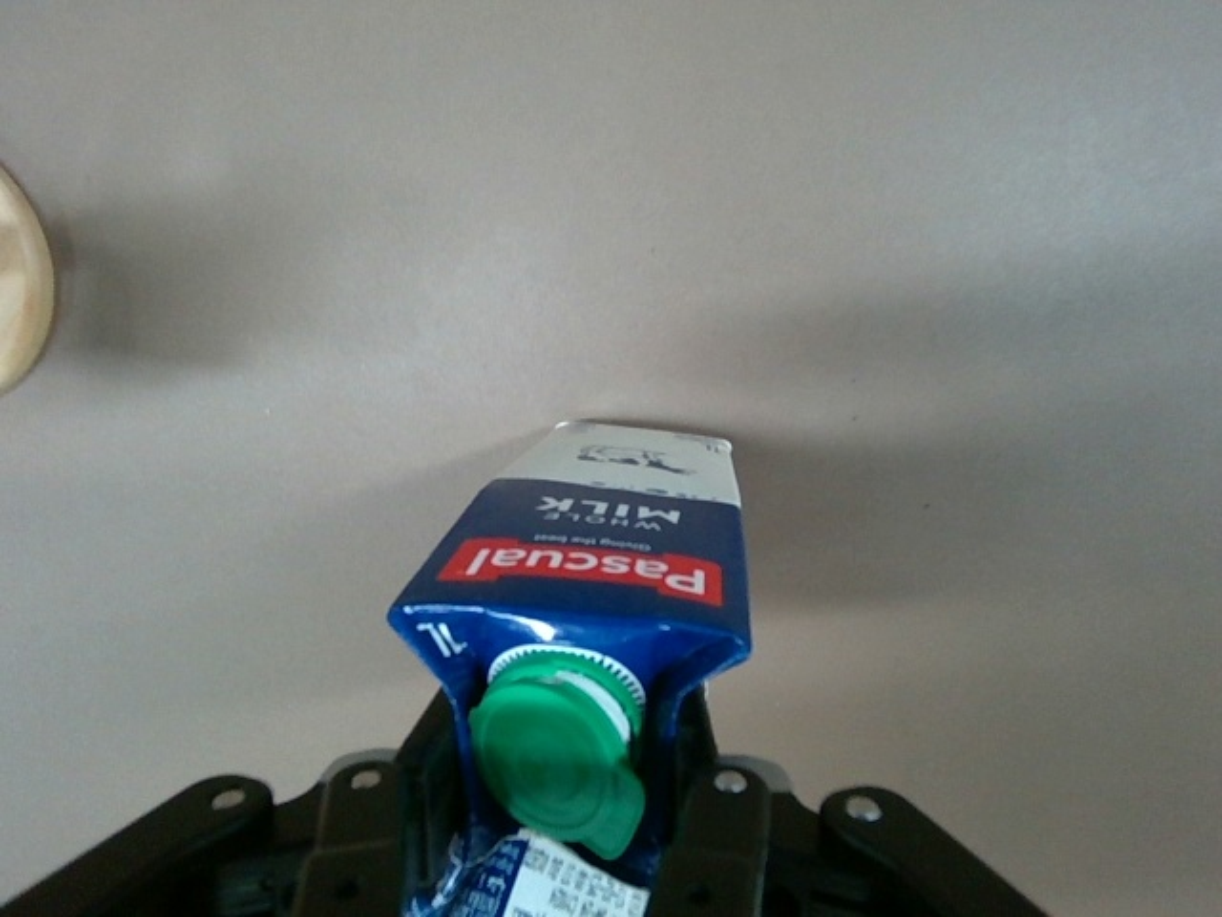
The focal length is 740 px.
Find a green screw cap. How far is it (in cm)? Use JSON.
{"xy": [558, 717], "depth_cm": 12.5}
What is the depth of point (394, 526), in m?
0.35
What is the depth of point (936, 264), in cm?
31.2
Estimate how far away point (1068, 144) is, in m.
0.30
